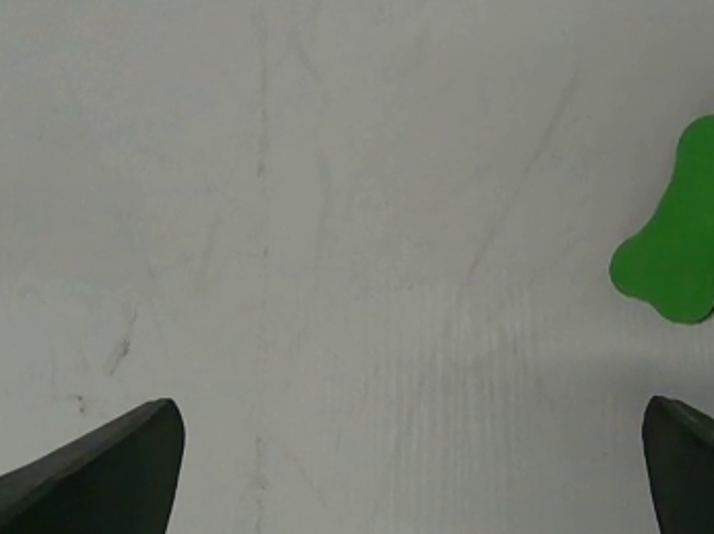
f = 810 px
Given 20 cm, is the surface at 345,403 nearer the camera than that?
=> no
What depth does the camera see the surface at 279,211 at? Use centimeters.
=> 40.1
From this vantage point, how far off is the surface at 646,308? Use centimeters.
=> 30.0
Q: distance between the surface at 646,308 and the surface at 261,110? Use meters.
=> 0.217
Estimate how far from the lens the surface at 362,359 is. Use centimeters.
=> 36.6
